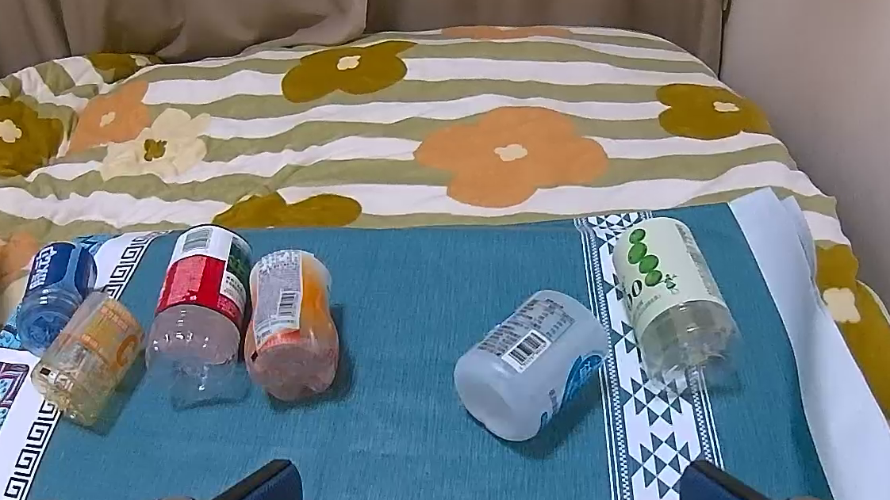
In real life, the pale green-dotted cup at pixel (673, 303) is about 11.5 centimetres long.
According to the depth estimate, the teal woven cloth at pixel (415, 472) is 32.9 centimetres from the camera.
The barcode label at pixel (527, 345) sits 31.3 centimetres from the camera.
